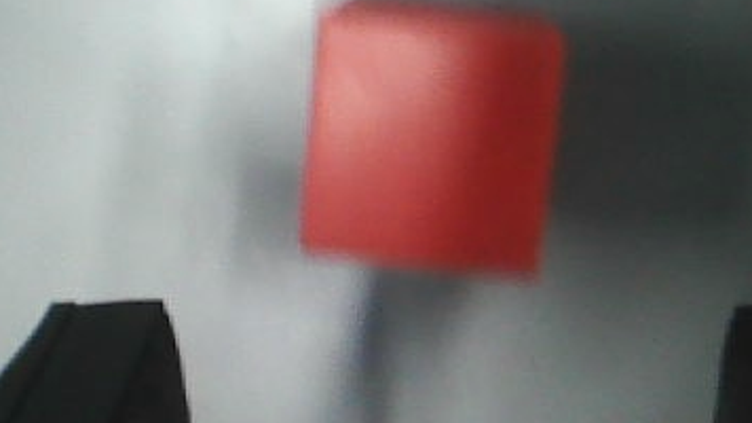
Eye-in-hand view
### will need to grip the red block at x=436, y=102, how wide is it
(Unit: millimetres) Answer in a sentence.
The red block at x=436, y=102 measures 37 mm across.

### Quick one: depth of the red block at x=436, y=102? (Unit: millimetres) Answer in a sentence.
The red block at x=436, y=102 appears at a camera distance of 155 mm.

